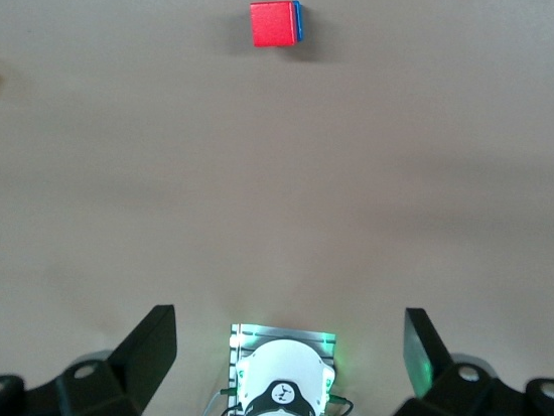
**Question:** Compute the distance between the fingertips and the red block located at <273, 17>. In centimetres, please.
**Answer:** 38.5 centimeters

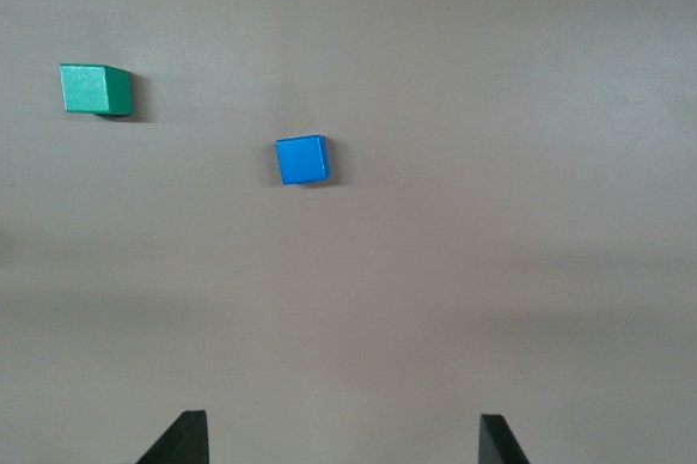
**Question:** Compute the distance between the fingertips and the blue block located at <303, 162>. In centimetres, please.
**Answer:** 39.2 centimeters

